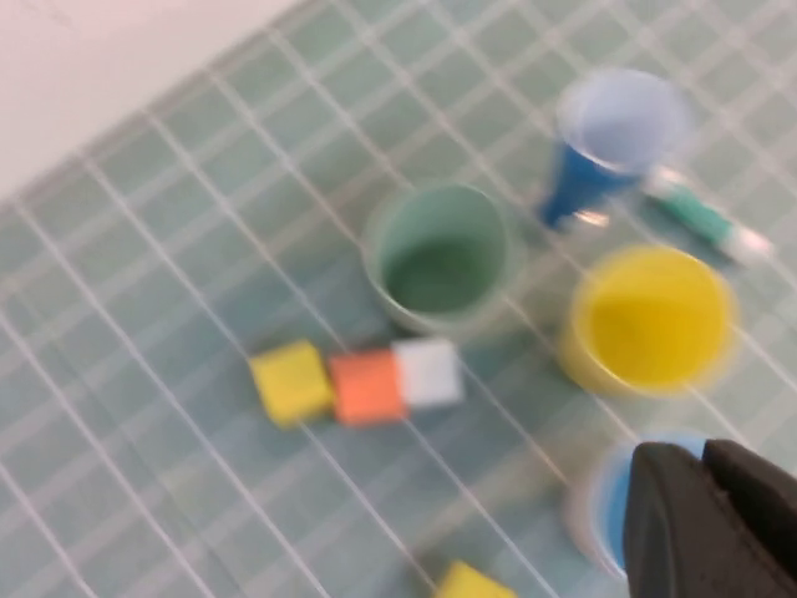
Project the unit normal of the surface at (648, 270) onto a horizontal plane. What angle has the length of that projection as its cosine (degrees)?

~2°.

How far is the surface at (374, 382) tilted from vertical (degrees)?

~85°.

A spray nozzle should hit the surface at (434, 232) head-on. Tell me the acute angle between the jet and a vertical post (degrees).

~86°.

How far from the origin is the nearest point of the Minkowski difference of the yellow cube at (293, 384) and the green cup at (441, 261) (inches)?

~1.7 inches.

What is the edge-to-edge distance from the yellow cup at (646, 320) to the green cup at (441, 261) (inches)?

~1.3 inches.

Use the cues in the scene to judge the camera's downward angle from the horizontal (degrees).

~71°.

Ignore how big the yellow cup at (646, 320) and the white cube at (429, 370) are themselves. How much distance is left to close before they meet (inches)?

~2.3 inches.

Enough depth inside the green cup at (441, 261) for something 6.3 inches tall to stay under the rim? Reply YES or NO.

NO.

